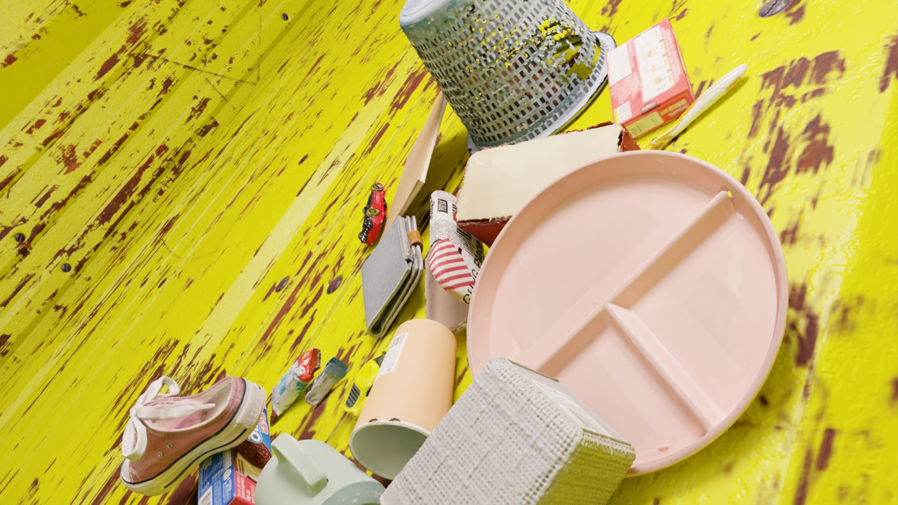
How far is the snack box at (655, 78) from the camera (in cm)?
66.0
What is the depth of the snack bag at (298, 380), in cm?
73.2
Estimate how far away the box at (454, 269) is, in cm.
63.9
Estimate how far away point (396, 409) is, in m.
0.505
